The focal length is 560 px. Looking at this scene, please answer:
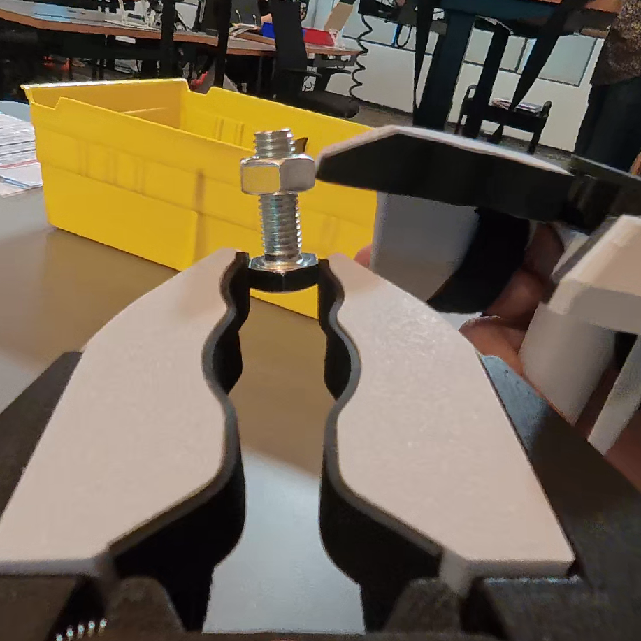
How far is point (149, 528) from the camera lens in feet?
0.219

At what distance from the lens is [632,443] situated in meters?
0.192

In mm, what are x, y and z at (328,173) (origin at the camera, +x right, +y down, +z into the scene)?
(1, -35, 130)

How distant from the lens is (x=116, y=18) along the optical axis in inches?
100.31

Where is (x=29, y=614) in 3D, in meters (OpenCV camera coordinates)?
(-0.030, 0.030, 0.059)

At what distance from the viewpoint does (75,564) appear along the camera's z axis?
0.207 feet

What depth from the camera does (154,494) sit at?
7.1cm

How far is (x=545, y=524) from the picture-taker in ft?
0.230

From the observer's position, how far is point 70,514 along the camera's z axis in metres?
0.068

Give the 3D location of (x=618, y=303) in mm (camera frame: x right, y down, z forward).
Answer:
(48, -3, 93)

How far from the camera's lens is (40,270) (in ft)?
1.200

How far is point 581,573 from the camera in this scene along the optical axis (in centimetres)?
6.6
